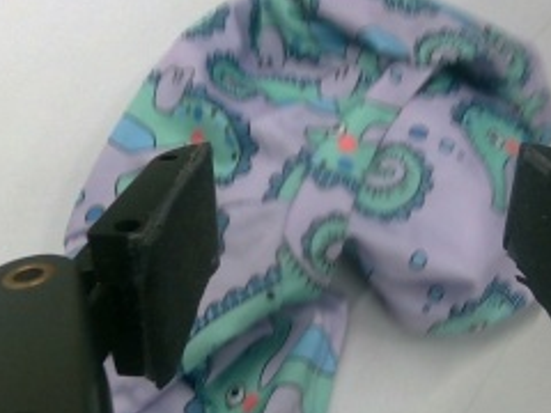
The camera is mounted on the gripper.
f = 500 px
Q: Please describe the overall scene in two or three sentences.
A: A crumpled lavender cloth printed with green and teal seahorse-like creatures lies on a plain white surface. Dark gripper parts are visible at the left and right edges of the view. No other distinct objects are apparent.
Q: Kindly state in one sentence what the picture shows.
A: The picture shows a rumpled lavender cloth with a green and teal creature pattern on a white surface, with black gripper parts at the left and right edges.
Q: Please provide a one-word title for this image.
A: Fabric
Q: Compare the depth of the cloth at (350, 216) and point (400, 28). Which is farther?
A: point (400, 28)
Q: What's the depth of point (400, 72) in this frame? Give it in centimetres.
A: 22.8
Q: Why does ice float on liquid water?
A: Ice floats because it is less dense than liquid water.
